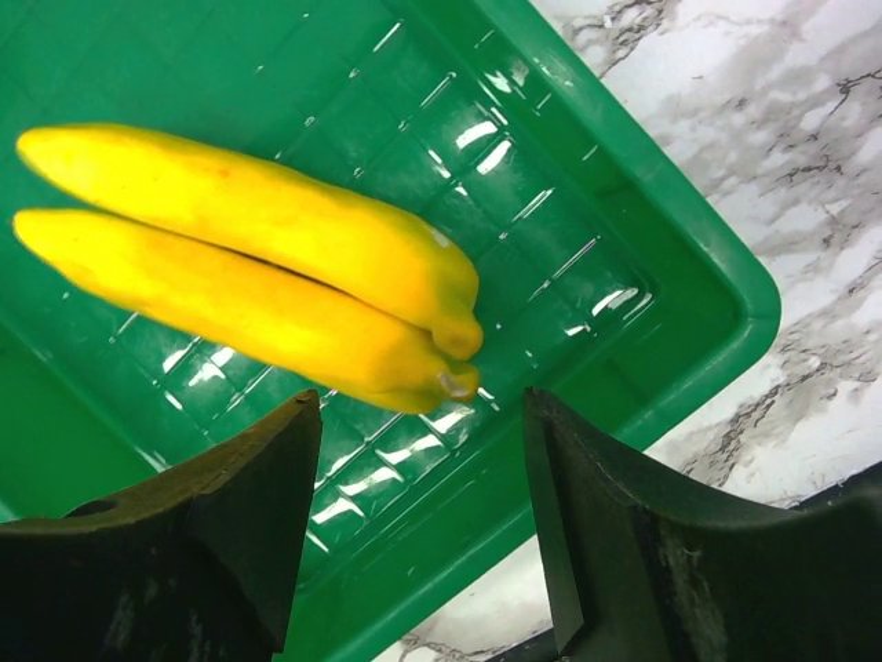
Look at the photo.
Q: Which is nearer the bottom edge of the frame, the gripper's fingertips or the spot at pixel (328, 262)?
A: the gripper's fingertips
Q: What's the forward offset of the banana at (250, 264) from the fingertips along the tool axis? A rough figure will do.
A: around 62 mm
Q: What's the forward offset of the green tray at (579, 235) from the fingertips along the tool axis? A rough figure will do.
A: around 83 mm
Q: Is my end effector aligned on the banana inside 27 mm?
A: no
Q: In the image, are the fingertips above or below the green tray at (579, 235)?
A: below
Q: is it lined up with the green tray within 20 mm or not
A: no
